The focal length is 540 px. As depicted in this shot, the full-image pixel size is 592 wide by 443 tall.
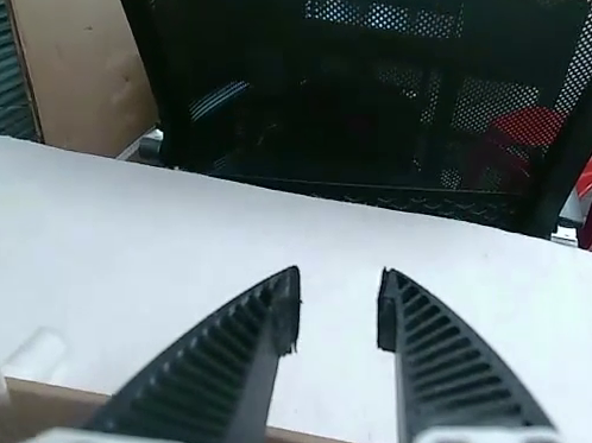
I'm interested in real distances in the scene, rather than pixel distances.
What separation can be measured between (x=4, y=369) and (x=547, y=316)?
0.951ft

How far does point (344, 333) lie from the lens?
305 mm

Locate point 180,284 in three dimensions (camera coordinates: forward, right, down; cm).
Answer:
(32.4, -6.8, 3.7)

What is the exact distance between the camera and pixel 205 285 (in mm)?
324

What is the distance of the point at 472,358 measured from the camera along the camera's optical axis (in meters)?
0.097

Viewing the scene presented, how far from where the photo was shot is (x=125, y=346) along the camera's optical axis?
0.932 feet

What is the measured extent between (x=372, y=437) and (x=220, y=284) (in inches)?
4.88

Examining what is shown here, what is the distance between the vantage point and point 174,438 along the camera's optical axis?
0.083 m

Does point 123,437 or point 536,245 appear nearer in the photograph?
point 123,437

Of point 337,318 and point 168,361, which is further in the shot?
point 337,318

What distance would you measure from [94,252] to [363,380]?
182mm

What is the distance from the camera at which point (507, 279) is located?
33.7cm

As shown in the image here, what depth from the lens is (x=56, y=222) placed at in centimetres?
36.1

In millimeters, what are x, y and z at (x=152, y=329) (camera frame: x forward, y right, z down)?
(295, -77, 58)

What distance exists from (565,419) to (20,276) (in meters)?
0.303

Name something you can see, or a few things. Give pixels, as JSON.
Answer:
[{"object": "black mesh chair", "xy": [369, 77]}]

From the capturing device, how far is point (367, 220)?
0.381 m
